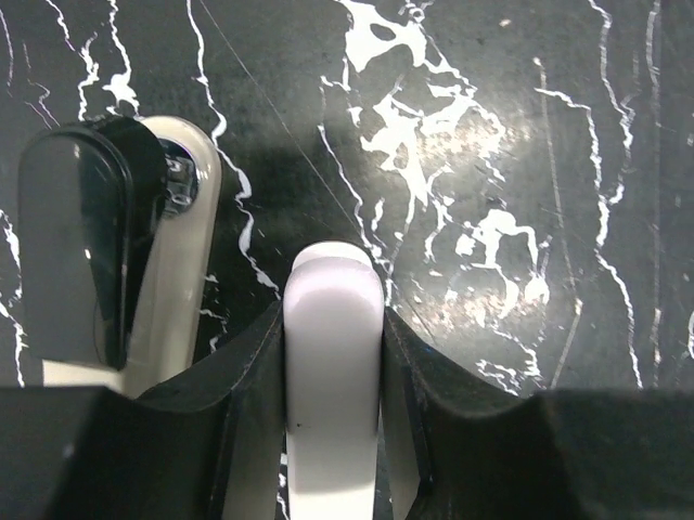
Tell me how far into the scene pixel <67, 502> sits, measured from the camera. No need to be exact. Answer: 3 cm
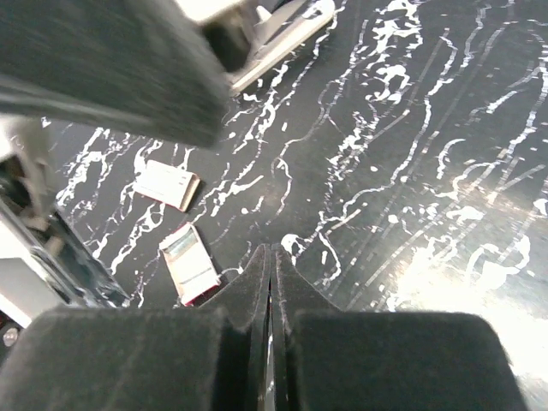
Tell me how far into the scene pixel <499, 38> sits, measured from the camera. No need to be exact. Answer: 29 cm
